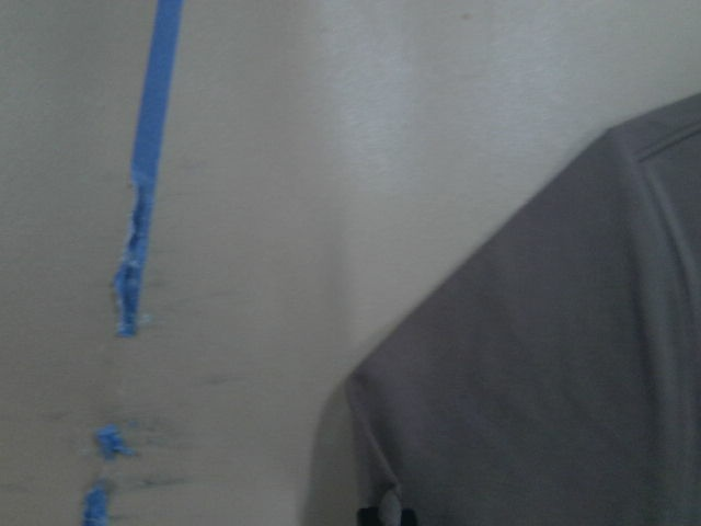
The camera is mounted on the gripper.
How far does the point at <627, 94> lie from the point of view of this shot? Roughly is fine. 0.22m
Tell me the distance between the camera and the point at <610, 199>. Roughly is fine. 0.21m
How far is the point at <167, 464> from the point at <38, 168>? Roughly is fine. 0.12m
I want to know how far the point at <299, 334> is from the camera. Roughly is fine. 0.19m
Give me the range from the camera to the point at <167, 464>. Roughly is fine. 0.17m
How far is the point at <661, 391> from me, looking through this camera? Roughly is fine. 0.20m
